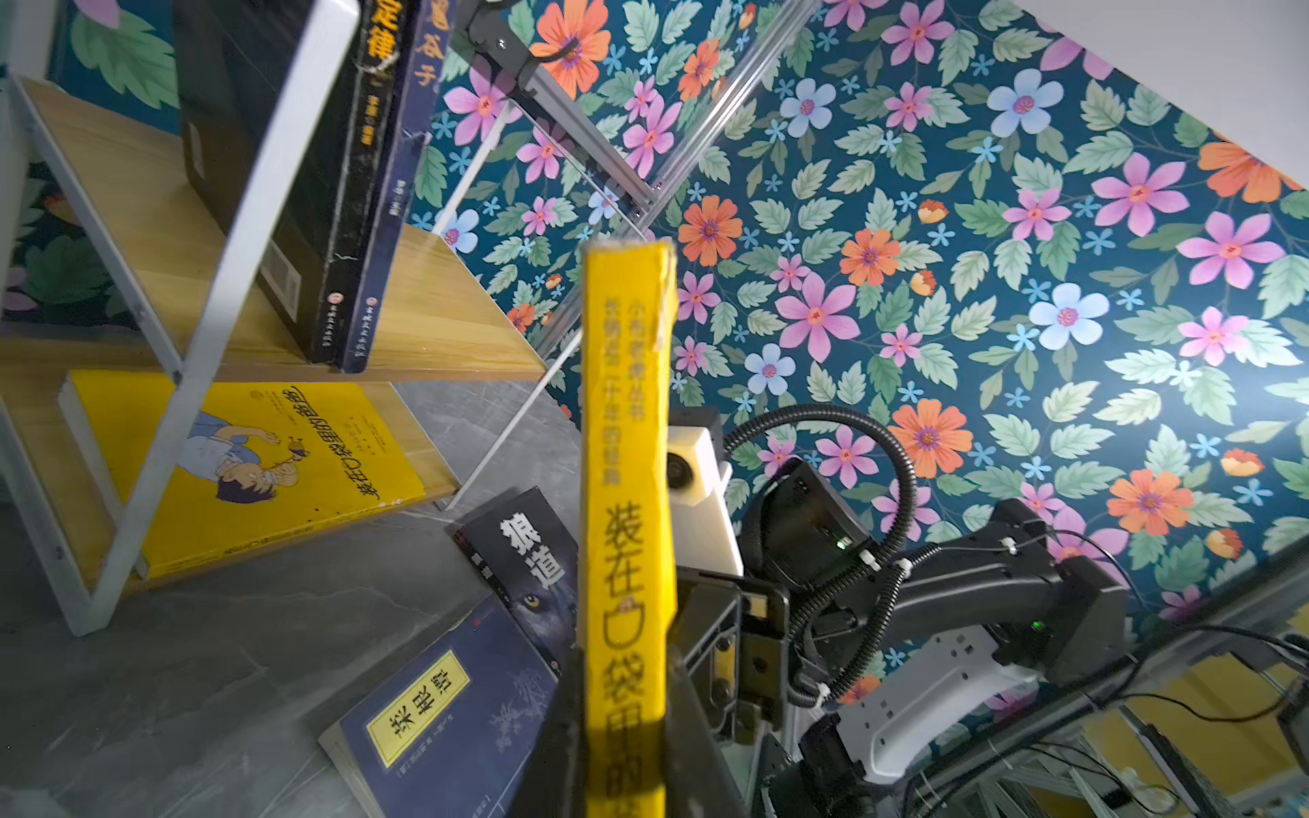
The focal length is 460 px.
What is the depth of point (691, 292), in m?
0.882
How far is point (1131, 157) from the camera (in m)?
0.621
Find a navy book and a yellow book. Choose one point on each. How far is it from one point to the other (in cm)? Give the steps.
Navy book: pixel (429, 748), depth ≈ 33.9 cm
Yellow book: pixel (629, 600), depth ≈ 7.0 cm
Gap across the image ≈ 25.3 cm
Depth gap = 33.9 − 7.0 = 26.9 cm
Distance = √(gap across the image² + depth gap²) = √(25.3² + 26.9²) = 36.9 cm
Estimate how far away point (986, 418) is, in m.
0.709
